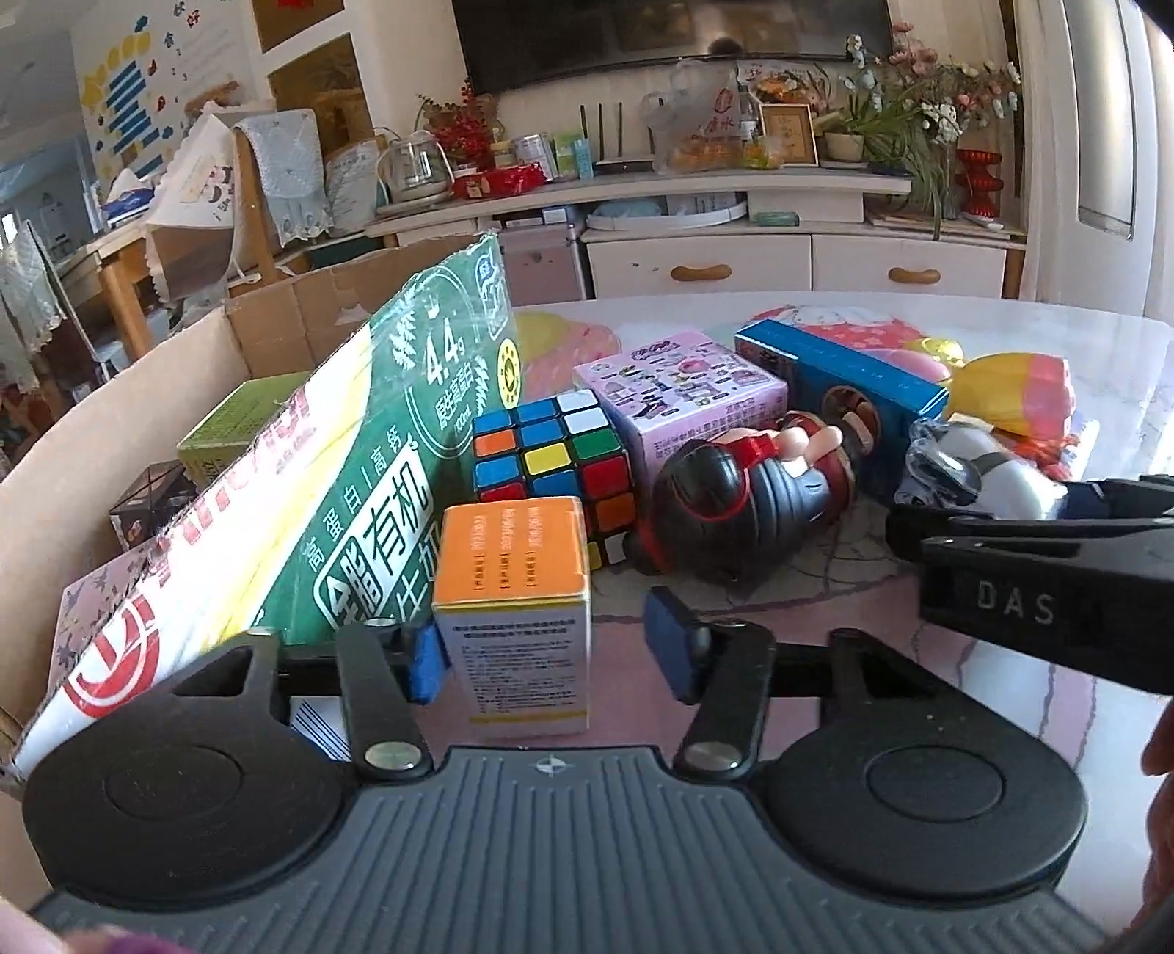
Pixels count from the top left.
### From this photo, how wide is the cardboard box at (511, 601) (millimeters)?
I'd put it at 31 millimeters.

